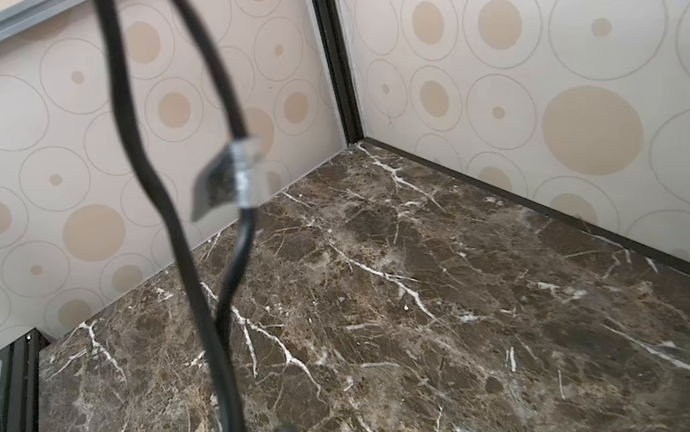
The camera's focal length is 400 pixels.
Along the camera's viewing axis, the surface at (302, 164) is 867 mm out.
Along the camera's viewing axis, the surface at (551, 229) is 565 mm out.
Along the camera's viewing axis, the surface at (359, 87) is 825 mm out.
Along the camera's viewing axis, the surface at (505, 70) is 572 mm out.
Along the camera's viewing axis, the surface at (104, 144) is 602 mm out.
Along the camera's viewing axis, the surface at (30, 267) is 591 mm out.
